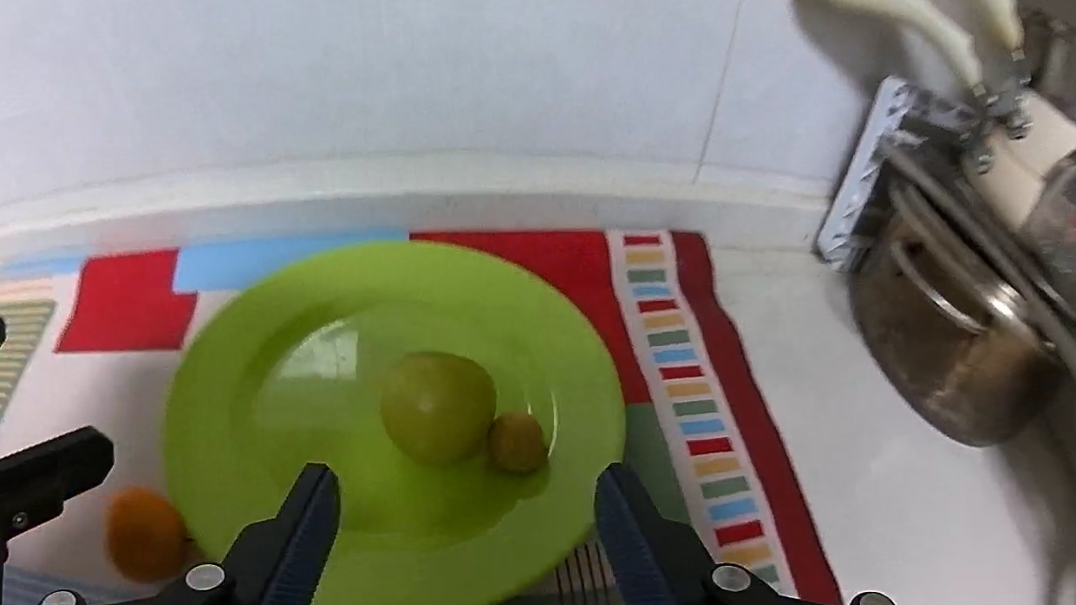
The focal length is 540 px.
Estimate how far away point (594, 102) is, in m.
0.30
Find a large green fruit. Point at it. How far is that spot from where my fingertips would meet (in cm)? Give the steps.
Where the fingertips would meet: at (472, 475), depth ≈ 12.9 cm
Large green fruit: at (438, 403), depth ≈ 21.6 cm
Forward = object depth - fingertip depth = 21.6 - 12.9 = 8.7 cm
Right of the fingertips ≈ -1.3 cm
Down from the fingertips ≈ -0.6 cm
Distance = √(forward² + right² + down²) = √(8.7² + (-1.3)² + (-0.6)²) = 8.8 cm
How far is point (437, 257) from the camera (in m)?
0.32
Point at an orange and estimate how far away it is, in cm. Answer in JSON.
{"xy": [144, 536], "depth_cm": 17.2}
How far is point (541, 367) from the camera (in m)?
0.27
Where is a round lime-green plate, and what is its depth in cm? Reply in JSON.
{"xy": [274, 391], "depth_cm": 25.9}
